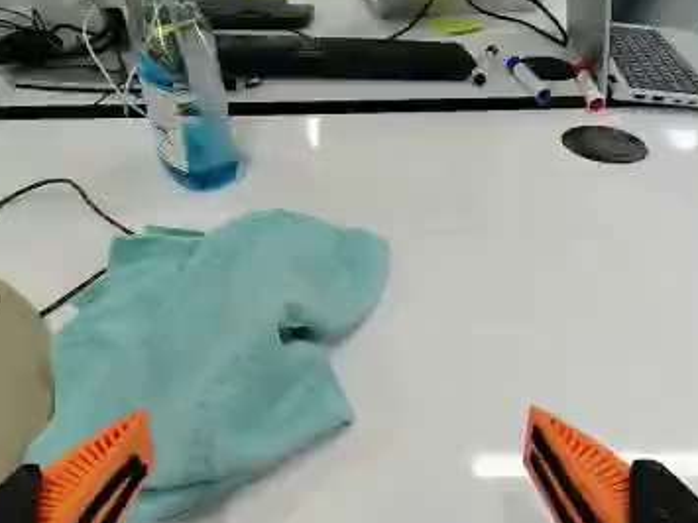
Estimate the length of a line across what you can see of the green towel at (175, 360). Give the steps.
True span ≈ 19.0 cm
Edges: (57, 332), (349, 403)
Span in the image = √((349 − 57)² + (403 − 332)²) = 301 px
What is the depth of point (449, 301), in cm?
34.7
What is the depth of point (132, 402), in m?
0.262
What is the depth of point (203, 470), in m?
0.235
